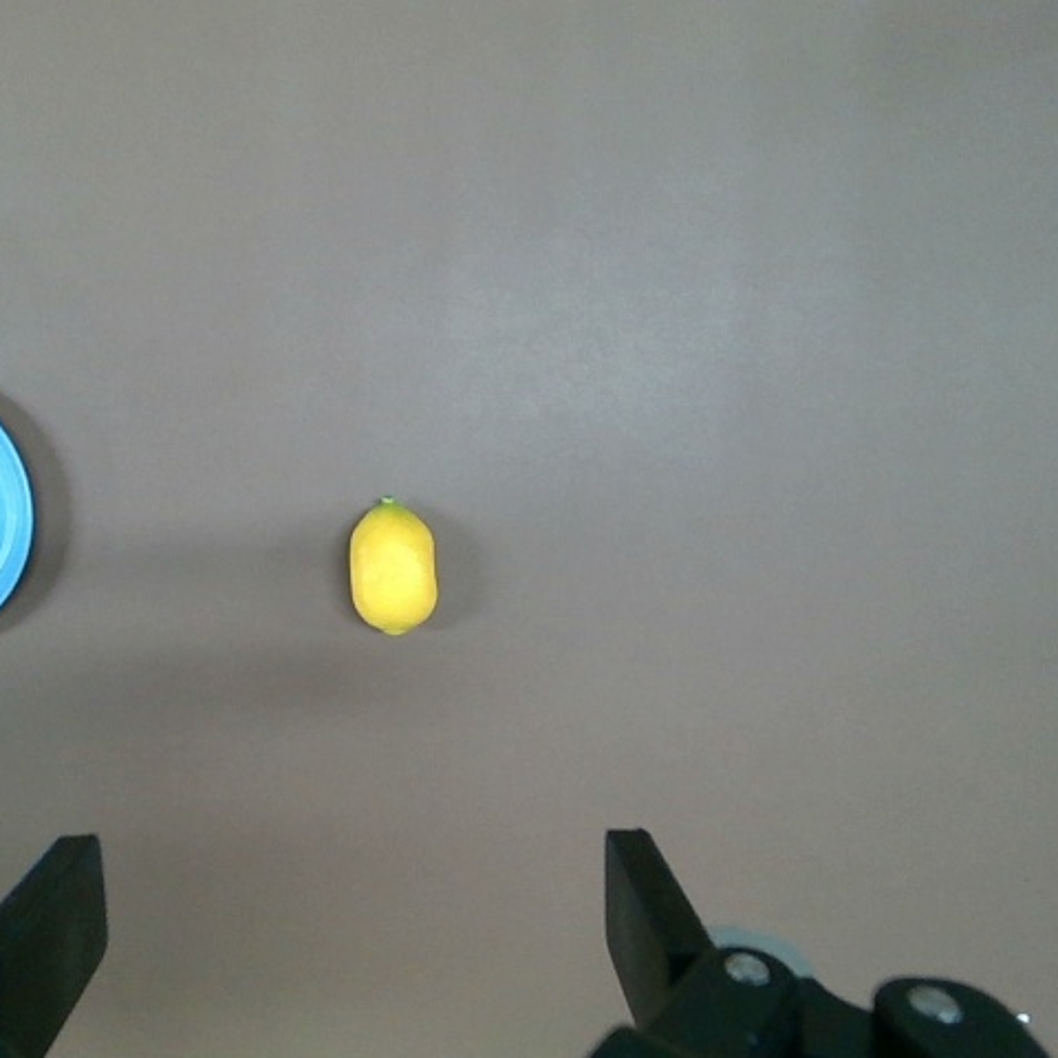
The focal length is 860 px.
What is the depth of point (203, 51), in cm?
57.8
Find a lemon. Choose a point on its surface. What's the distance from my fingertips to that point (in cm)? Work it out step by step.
Where the fingertips would meet: at (356, 843), depth ≈ 16.4 cm
Lemon: at (393, 567), depth ≈ 54.2 cm
Forward = object depth − fingertip depth = 54.2 − 16.4 = 37.8 cm
Right of the fingertips ≈ -0.2 cm
Down from the fingertips ≈ -3.8 cm
Straight-line distance = √(forward² + right² + down²) = √(37.8² + (-0.2)² + (-3.8)²) = 38.0 cm
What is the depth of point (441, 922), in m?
0.64
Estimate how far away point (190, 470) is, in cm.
60.9
